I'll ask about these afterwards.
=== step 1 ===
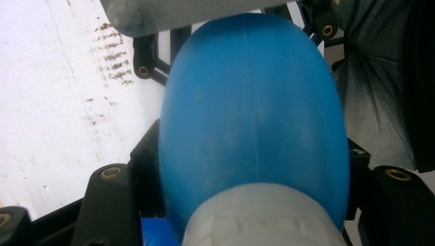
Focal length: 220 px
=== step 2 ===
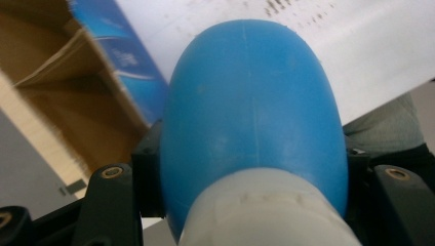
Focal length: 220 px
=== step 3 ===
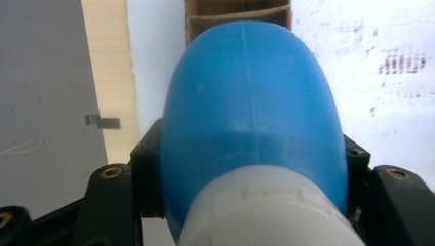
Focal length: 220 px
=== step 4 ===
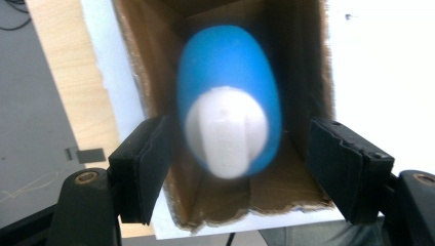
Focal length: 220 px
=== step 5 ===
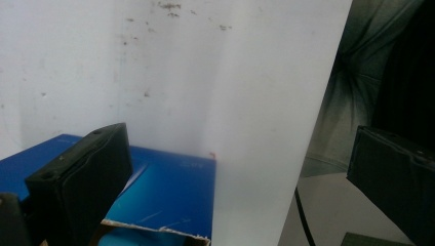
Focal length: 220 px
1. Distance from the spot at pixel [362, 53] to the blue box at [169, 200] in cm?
Around 46 cm.
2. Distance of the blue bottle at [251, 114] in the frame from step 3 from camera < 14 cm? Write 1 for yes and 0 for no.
1
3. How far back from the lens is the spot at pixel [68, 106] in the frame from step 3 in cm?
That's 110 cm.
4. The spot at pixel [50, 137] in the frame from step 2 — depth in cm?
I'd estimate 43 cm.
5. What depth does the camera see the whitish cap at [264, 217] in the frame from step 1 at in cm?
The whitish cap at [264, 217] in the frame from step 1 sits about 5 cm away.
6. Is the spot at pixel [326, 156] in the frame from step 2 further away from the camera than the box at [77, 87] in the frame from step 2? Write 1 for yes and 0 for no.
0
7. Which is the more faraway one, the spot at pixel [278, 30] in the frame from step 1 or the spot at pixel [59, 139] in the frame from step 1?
That would be the spot at pixel [59, 139] in the frame from step 1.
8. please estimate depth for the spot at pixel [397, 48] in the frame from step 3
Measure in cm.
It's roughly 36 cm from the lens.
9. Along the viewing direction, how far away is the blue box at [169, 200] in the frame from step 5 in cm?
Estimated at 24 cm.
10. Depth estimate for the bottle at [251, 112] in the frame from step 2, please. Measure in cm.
Maybe 7 cm.
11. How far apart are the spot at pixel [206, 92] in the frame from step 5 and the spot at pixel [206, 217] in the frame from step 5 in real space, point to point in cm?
It comes to 17 cm.
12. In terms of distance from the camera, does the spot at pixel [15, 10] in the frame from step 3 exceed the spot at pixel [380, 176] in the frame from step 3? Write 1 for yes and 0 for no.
1
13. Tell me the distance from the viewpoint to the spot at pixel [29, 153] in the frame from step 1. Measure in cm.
Maybe 32 cm.
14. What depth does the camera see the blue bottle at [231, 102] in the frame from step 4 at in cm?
Estimated at 10 cm.
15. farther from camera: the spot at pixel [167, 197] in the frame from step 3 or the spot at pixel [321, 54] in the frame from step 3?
Farther: the spot at pixel [321, 54] in the frame from step 3
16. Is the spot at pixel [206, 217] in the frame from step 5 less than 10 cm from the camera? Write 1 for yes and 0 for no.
0
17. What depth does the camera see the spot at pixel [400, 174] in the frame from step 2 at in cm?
About 7 cm.
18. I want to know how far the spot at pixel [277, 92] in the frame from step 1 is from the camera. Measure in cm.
Maybe 6 cm.
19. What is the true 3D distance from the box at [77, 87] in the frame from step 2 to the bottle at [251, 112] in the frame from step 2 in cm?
It's about 32 cm.
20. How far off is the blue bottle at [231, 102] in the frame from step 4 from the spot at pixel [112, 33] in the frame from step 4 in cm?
Straight line: 25 cm.
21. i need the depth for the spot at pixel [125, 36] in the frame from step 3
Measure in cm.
Close to 39 cm.
